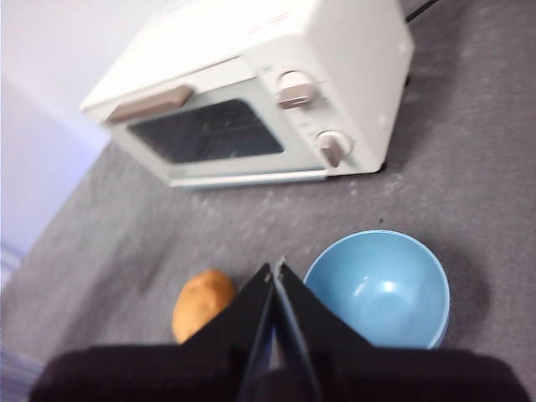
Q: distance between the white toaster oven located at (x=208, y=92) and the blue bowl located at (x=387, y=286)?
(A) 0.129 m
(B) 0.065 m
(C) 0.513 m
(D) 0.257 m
(D)
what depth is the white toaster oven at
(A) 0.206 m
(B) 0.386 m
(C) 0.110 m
(B)
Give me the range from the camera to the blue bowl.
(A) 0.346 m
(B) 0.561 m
(A)
